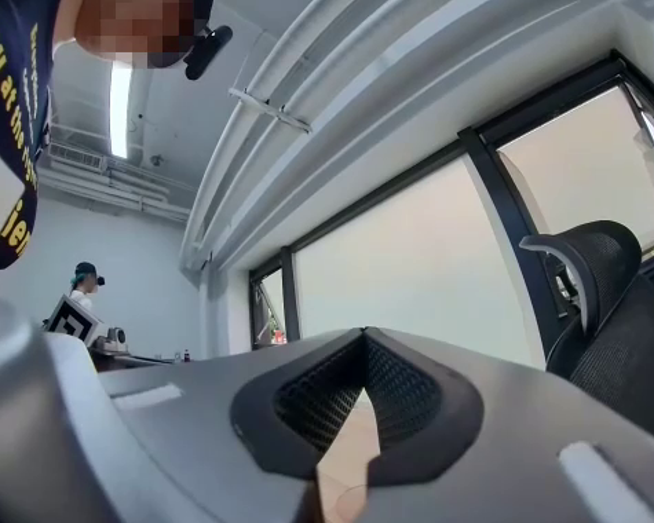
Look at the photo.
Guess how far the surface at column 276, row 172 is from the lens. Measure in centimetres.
approx. 129.4 cm

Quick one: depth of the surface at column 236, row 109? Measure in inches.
approx. 32.3 in

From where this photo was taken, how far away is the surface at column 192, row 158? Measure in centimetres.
approx. 252.4 cm

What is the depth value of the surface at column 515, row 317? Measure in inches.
approx. 24.7 in

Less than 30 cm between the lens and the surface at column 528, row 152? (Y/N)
N

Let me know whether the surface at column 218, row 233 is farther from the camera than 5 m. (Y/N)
N

